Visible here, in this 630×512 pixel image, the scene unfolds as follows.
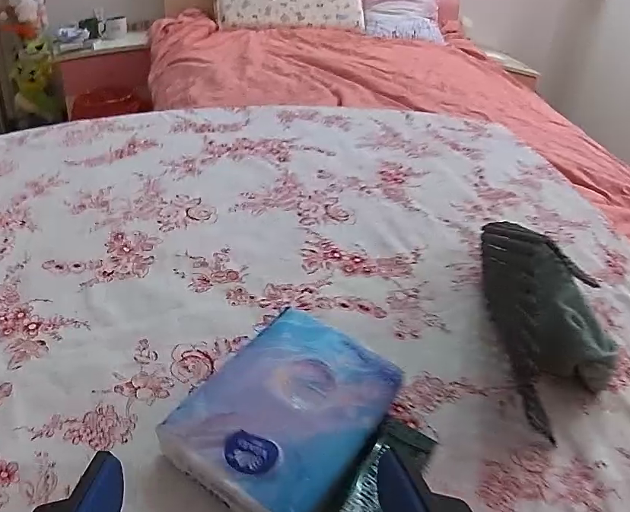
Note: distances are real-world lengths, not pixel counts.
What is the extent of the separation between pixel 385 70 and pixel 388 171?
4.591ft

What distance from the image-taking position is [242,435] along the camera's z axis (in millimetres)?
132

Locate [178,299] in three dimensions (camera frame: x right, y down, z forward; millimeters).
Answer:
(-60, 19, 202)

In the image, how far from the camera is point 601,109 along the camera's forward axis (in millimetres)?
2595

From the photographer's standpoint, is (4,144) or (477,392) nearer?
(477,392)

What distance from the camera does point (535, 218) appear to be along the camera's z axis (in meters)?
0.31

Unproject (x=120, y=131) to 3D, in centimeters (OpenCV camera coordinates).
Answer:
(-15.0, -10.4, 34.4)

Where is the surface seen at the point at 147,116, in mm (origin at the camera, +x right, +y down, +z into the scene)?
(-137, -122, 369)

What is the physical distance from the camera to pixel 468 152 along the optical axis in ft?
1.25

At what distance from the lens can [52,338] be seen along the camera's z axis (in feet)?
0.57

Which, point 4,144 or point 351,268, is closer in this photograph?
point 351,268

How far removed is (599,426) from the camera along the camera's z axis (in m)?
0.18

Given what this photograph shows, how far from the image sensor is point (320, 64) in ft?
4.91

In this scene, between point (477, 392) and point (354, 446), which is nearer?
point (354, 446)

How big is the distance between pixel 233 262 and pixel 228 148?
5.16 inches

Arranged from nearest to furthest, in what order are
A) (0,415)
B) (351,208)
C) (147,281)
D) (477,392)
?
1. (0,415)
2. (477,392)
3. (147,281)
4. (351,208)

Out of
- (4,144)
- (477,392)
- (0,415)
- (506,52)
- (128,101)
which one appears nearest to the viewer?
(0,415)

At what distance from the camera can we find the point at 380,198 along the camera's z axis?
11.55 inches

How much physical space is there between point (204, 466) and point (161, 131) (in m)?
0.29

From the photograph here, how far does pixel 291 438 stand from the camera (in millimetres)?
133

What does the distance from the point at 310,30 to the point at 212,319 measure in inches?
78.03

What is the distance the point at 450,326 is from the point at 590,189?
110.0cm

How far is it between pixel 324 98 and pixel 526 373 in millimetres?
1115
